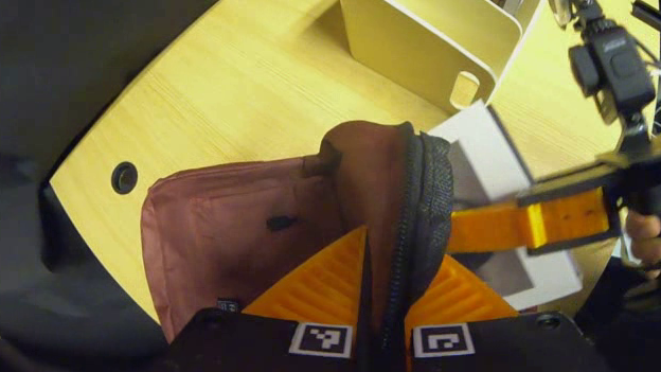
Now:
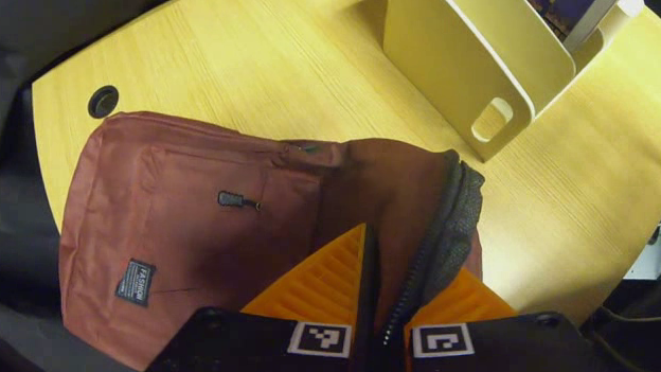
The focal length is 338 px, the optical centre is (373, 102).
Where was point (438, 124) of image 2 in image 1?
[421, 106]
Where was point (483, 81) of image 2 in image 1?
[446, 61]
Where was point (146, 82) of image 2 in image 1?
[155, 148]
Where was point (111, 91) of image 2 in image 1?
[127, 166]
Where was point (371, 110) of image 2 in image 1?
[362, 112]
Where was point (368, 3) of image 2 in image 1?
[325, 18]
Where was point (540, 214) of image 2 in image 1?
[539, 158]
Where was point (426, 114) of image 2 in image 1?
[408, 101]
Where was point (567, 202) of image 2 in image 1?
[559, 142]
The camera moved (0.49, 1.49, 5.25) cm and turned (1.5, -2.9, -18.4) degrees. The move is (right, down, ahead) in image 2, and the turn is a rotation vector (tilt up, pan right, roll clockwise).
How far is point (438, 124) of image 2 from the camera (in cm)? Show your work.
In image 1: (421, 106)
Lens distortion: small
Without the rotation = (421, 106) rotated by (-1.5, 2.9, 18.4) degrees = (433, 133)
Parallax in y = 133 - 124 = 9 px, too small to triangulate
Estimated depth ~ 42.4 cm
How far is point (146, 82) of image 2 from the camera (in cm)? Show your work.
In image 1: (155, 148)
Lens distortion: too large to triangulate
Estimated depth ~ 41.6 cm
